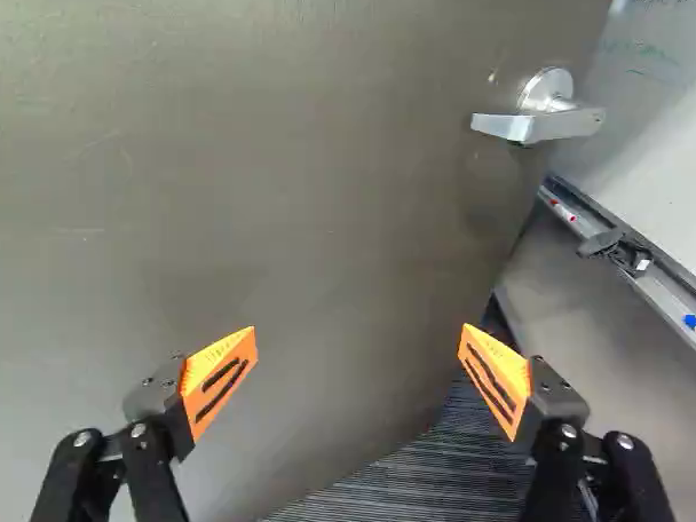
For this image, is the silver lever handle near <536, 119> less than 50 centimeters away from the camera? yes
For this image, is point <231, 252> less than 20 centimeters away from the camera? no
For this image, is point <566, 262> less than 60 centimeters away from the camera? no
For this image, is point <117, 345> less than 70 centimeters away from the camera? yes
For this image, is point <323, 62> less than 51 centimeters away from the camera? yes
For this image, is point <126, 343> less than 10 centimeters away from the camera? no
